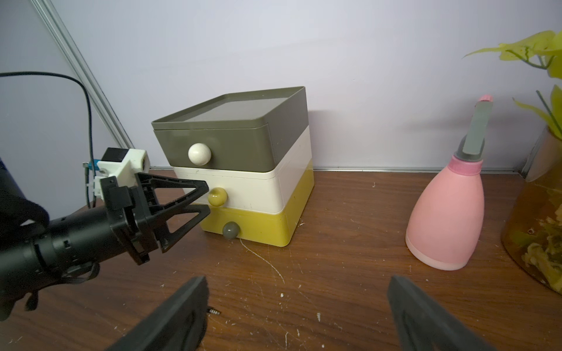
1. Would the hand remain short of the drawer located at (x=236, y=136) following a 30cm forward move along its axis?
No.
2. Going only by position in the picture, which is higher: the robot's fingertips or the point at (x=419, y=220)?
The point at (x=419, y=220) is higher in the picture.
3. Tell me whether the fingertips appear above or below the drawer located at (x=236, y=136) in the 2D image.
The fingertips appear below the drawer located at (x=236, y=136) in the 2D image.
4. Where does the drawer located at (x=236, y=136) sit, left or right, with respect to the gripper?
The side of the gripper that the drawer located at (x=236, y=136) is on is the left.
